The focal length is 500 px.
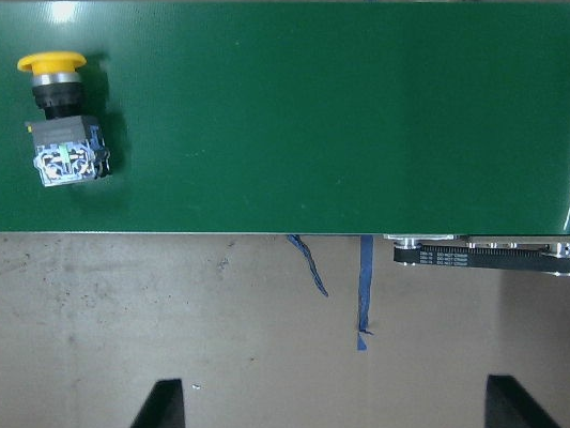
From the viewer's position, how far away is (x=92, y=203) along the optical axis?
0.336 metres

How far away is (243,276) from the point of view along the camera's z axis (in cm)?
41.2

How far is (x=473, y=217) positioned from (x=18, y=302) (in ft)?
1.198

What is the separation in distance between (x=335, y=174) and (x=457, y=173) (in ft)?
0.267

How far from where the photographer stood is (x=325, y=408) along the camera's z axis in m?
0.423

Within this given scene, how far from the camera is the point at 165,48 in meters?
0.325

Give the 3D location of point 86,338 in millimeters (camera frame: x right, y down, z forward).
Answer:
(-166, 104, 420)

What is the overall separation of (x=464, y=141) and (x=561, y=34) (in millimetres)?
92

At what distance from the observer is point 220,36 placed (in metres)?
0.323

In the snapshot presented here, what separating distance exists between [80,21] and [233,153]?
13.0cm

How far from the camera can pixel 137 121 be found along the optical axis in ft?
1.083

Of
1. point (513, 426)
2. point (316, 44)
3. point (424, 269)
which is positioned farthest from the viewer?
point (424, 269)

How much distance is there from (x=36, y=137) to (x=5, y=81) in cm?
5.5

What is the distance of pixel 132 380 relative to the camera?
0.424 metres

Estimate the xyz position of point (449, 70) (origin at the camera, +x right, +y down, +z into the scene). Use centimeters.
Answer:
(10.8, -9.4, 32.2)

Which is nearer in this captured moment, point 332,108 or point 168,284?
point 332,108

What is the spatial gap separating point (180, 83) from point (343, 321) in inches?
8.98

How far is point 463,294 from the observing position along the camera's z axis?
410mm

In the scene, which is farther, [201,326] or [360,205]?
[201,326]

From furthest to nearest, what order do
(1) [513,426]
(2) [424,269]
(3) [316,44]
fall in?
(2) [424,269] > (3) [316,44] > (1) [513,426]

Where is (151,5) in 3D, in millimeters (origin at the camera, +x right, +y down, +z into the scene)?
(-86, -134, 322)

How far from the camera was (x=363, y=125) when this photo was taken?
12.88 inches

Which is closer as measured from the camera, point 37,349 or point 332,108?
point 332,108
